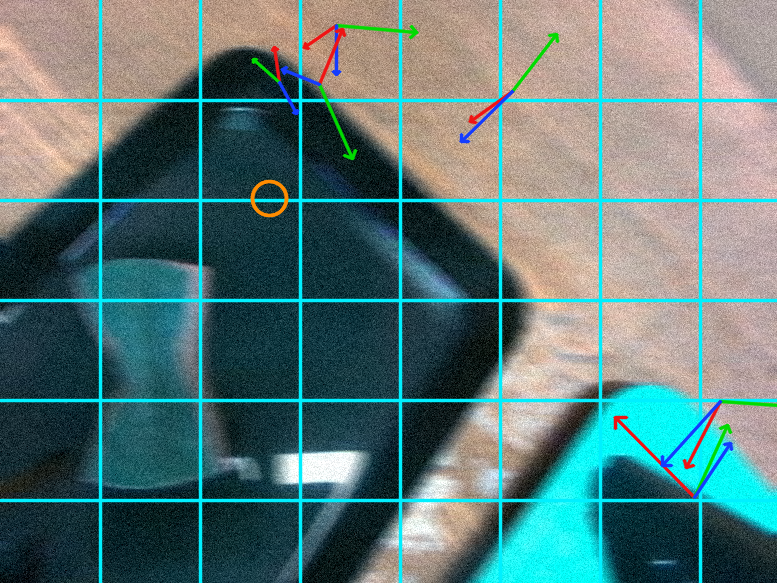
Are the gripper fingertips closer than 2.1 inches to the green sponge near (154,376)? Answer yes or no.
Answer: No
